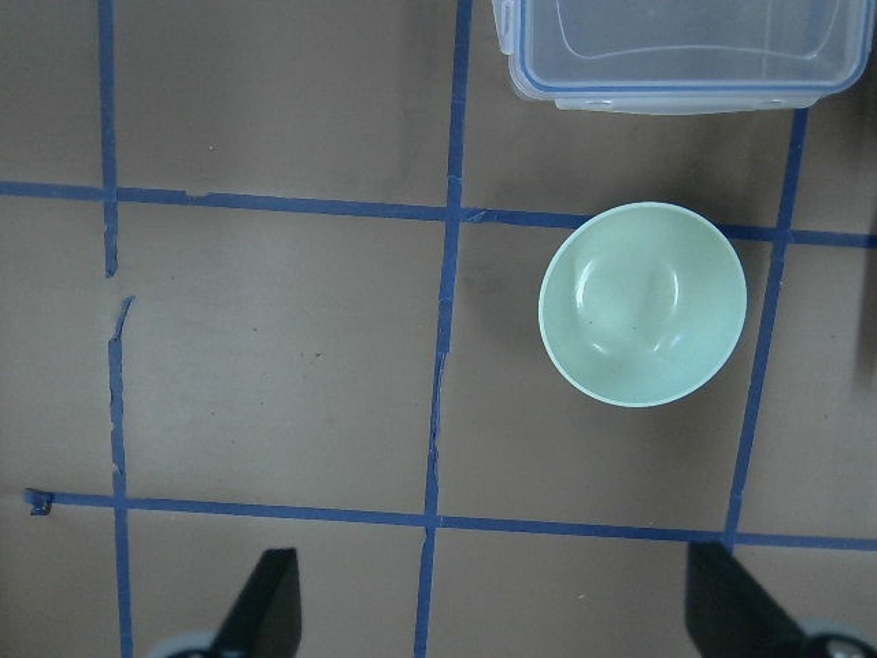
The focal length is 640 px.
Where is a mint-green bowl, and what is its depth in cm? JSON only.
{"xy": [644, 288], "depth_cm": 46.3}
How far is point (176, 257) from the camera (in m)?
0.465
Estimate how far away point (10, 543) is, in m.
0.512
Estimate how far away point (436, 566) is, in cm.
51.4
